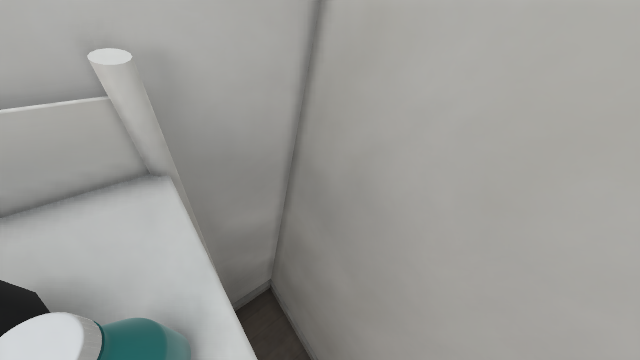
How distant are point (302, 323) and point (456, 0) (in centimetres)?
151.1

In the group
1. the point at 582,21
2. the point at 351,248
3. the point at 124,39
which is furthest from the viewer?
the point at 351,248

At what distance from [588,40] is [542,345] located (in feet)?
1.20

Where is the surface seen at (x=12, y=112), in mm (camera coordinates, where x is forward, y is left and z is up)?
(212, 288, 63)

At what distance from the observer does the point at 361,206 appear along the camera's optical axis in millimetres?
498

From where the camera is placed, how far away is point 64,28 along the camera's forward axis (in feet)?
0.78

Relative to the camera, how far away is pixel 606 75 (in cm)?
18.6

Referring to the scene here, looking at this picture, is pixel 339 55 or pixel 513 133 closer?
pixel 513 133

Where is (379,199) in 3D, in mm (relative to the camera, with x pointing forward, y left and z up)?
(446, -118, -39)

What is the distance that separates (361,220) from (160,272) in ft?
1.24

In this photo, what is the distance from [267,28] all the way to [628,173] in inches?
18.00

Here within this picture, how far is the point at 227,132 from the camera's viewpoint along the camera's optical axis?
460 mm

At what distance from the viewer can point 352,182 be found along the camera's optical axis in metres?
0.49

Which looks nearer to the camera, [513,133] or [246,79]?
[513,133]

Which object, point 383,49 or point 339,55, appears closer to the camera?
point 383,49

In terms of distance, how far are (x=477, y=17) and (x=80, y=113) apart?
433mm

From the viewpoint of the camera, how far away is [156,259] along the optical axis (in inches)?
10.79

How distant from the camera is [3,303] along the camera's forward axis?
0.478ft

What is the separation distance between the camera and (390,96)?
346mm

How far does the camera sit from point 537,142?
0.23 meters

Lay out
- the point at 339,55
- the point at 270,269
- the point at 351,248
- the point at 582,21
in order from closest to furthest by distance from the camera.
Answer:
the point at 582,21, the point at 339,55, the point at 351,248, the point at 270,269

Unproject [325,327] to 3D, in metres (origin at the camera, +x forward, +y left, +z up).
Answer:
(1.009, -0.025, -0.660)

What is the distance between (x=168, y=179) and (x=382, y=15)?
0.39m
